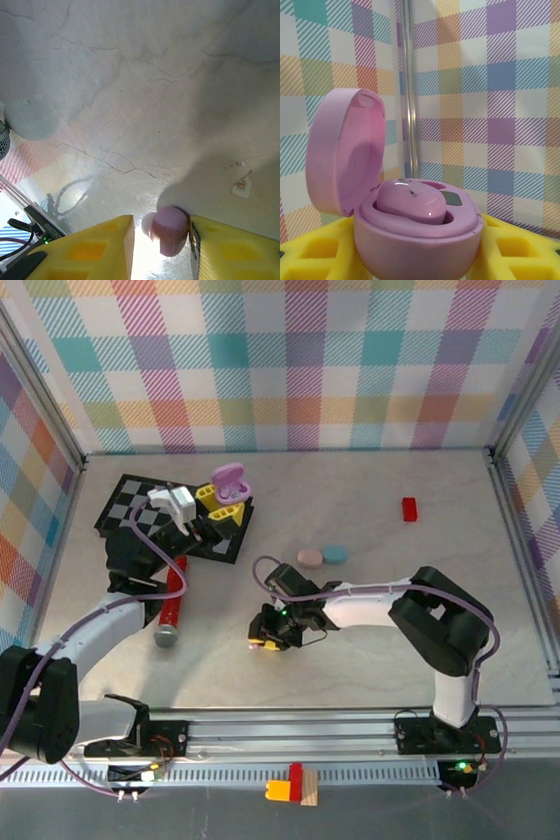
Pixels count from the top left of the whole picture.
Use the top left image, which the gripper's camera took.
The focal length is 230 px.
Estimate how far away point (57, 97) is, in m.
0.12
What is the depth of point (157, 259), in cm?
13.5
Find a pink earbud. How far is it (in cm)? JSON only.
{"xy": [172, 230], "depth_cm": 8.5}
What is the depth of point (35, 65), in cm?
11.4
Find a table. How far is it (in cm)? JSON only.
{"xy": [150, 87], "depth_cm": 7.1}
